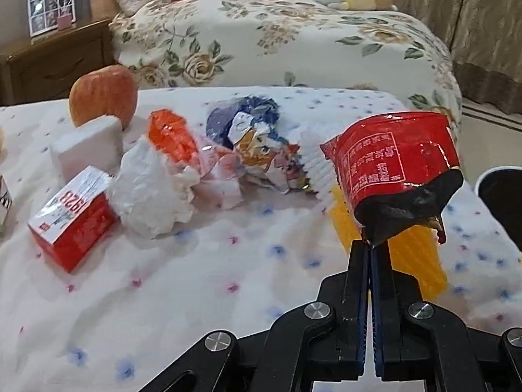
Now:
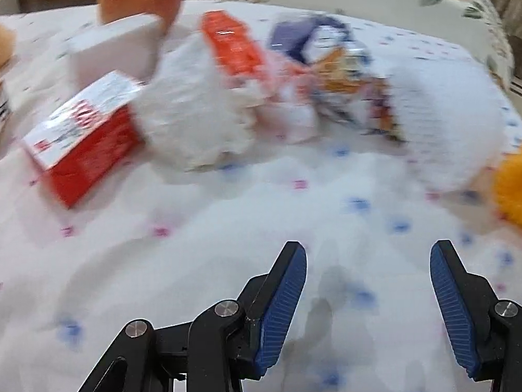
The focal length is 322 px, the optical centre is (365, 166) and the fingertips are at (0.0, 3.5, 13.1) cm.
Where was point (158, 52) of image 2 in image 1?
[121, 146]
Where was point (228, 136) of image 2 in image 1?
[176, 210]
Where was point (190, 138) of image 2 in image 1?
[150, 214]
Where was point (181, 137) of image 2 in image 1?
[144, 214]
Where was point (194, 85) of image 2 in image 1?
[146, 176]
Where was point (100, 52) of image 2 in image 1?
[77, 152]
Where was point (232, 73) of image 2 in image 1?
[175, 161]
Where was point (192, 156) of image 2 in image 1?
[153, 227]
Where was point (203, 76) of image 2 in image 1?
[151, 168]
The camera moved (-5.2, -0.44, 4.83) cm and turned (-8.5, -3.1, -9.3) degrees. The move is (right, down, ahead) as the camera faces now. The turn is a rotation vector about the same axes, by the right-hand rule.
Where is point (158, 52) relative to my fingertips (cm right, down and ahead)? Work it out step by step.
Match in image 1: (121, 146)
Lens distortion: too large to triangulate
Depth ≈ 20.8 cm
Right of the camera ≈ -16.7 cm
Down from the camera ≈ -9.1 cm
From the fingertips = (right, down, depth) − fingertips = (-16.7, -9.1, 20.8) − (0.0, 3.5, 13.1) = (-16.7, -12.6, 7.7) cm
If I closed now, would that point be between the fingertips? no
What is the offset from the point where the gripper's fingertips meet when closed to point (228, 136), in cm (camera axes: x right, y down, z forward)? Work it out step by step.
Match in image 1: (176, 210)
Lens distortion: too large to triangulate
Depth ≈ 16.3 cm
Right of the camera ≈ -7.4 cm
Down from the camera ≈ -1.6 cm
From the fingertips = (right, down, depth) − fingertips = (-7.4, -1.6, 16.3) − (0.0, 3.5, 13.1) = (-7.4, -5.1, 3.2) cm
If I closed now, would that point be between the fingertips? no
